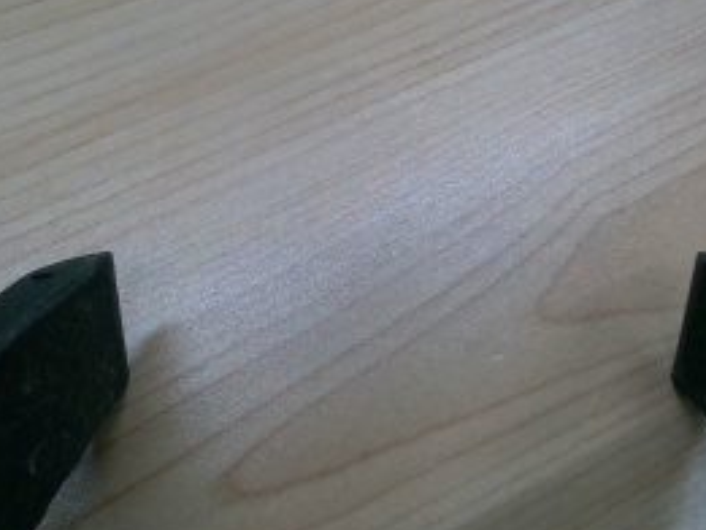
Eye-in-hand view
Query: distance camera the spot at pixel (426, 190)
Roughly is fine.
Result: 115 millimetres.
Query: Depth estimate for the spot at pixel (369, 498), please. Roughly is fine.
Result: 92 millimetres.
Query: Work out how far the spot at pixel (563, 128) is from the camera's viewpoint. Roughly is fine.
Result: 122 millimetres.
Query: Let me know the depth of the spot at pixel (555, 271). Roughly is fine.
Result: 109 millimetres.
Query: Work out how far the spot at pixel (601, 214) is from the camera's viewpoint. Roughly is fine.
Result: 114 millimetres.
